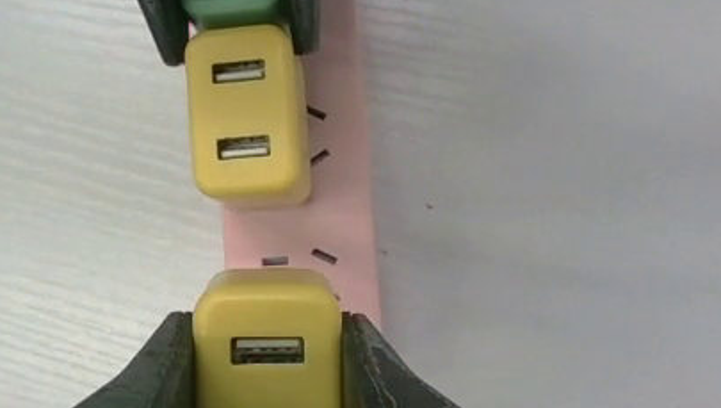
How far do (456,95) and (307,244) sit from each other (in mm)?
72

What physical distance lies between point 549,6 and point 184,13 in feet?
0.422

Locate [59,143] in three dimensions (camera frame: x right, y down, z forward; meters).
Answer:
(-0.101, -0.020, 0.251)

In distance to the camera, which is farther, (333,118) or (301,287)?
(333,118)

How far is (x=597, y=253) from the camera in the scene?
252 millimetres

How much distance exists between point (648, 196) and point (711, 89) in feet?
0.128

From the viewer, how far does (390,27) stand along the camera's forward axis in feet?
0.840

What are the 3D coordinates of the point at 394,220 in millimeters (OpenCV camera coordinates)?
(10, 5, 252)

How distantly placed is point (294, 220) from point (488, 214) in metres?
0.065

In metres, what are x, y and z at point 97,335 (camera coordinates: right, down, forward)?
(-0.088, 0.044, 0.246)

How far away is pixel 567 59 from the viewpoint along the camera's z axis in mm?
257

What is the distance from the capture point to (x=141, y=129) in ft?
0.825

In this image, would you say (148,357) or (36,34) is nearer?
(148,357)

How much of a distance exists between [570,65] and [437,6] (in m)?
0.047

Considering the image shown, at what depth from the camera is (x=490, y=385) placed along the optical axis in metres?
0.249

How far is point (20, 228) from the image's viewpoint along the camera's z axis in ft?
0.815

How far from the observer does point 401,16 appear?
0.256 metres

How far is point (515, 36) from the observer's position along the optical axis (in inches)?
10.11

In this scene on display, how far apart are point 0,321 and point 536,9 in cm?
20.4

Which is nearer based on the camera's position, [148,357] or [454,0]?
[148,357]

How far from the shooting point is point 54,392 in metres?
0.245
